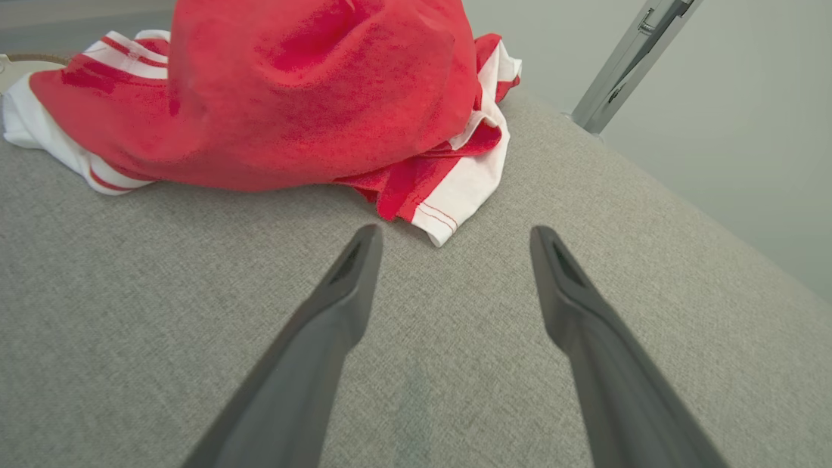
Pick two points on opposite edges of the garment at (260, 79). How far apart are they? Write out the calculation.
Real size ≈ 22.3 cm
Edge pixels: (83, 52), (502, 117)
Apparent size = √((502 - 83)² + (117 - 52)²) = 424 px
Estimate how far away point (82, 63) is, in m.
0.165
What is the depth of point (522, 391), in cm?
15.6
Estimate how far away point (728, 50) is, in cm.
49.5
